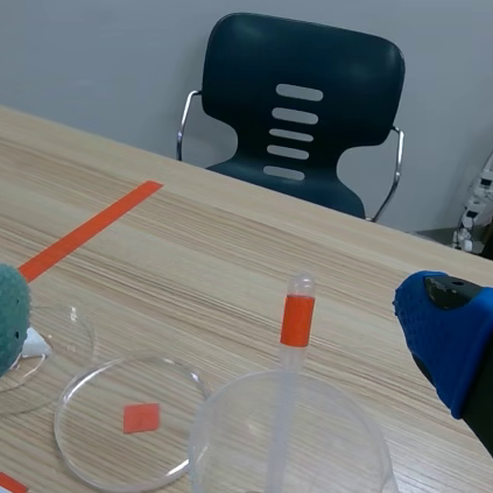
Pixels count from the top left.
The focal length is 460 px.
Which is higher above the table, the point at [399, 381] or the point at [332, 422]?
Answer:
the point at [332, 422]
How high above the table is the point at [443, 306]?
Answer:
approximately 7.4 inches
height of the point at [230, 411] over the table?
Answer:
approximately 3.2 inches
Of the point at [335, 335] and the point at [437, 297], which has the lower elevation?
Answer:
the point at [335, 335]
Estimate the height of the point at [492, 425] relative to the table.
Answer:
approximately 7.0 inches
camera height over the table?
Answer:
approximately 9.7 inches
